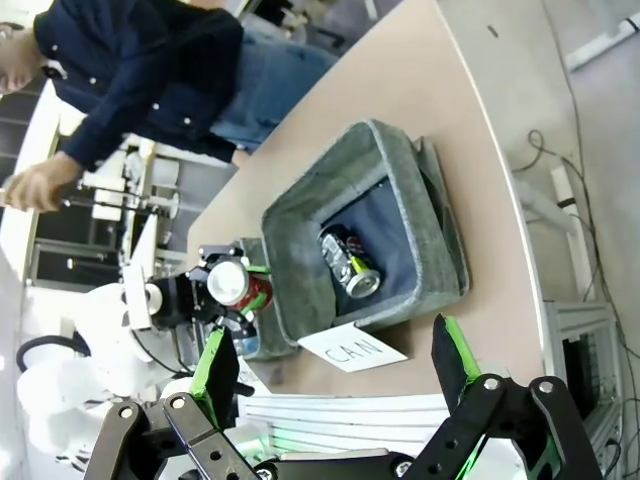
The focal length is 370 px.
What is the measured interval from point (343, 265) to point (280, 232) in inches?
5.75

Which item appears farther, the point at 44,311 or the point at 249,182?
the point at 44,311

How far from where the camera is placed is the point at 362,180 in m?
0.53

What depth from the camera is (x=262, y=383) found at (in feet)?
2.50

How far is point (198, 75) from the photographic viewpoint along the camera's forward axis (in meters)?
0.78

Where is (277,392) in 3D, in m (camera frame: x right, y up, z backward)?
(-0.086, -0.310, -0.701)

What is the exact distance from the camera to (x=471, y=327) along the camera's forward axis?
15.04 inches

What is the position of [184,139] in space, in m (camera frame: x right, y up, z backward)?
(-0.377, 0.280, -0.954)

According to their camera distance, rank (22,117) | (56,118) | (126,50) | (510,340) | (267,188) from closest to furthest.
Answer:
(510,340) → (126,50) → (267,188) → (22,117) → (56,118)

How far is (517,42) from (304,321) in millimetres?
1277

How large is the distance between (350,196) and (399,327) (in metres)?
0.21

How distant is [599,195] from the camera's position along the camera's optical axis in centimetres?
86.4

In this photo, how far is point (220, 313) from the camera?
1.534 ft

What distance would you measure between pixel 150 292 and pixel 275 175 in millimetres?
455

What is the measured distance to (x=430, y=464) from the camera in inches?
2.72

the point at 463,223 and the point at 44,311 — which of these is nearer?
the point at 463,223

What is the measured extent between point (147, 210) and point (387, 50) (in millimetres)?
3783

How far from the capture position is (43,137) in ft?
13.67

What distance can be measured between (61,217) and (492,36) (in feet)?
19.31

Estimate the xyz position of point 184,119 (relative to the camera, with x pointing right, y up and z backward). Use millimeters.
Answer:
(-348, 310, -871)

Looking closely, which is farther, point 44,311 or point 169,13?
point 44,311

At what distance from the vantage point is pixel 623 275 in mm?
780

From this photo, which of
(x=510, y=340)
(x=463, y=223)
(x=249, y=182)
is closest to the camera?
(x=510, y=340)
